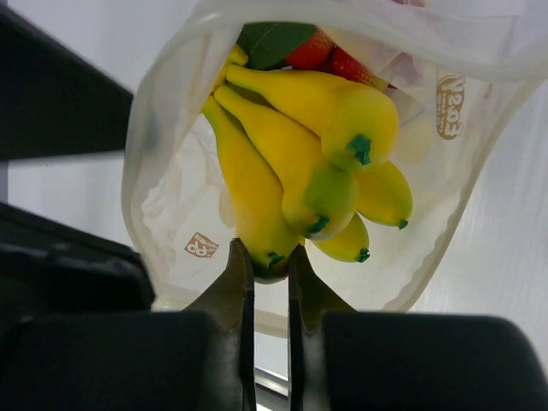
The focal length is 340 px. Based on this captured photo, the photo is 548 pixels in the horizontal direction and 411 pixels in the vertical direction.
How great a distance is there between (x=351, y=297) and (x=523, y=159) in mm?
178

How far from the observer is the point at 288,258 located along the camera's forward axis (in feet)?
0.419

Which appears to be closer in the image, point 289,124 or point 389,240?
point 289,124

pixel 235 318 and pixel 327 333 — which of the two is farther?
pixel 235 318

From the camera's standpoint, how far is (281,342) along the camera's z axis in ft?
1.129

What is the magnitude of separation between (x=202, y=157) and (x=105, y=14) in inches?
8.95

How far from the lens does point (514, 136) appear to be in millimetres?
245

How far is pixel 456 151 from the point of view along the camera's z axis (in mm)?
260

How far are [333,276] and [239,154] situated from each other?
0.634 feet

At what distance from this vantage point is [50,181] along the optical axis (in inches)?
18.62

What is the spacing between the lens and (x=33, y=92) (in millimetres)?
78

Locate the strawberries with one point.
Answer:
[311, 55]

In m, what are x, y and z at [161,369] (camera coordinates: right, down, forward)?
(-0.012, 0.016, 0.033)

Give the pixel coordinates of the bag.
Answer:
(167, 163)

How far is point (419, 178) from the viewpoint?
0.273m

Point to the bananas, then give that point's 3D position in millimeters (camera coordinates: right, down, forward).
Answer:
[300,163], at (9, -18, 134)

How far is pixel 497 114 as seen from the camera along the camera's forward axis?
248 mm

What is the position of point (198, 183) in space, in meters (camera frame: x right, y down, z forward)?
(-0.084, -0.027, 0.355)

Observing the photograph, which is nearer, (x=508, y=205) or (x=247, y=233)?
(x=247, y=233)

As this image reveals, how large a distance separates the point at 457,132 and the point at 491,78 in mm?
43
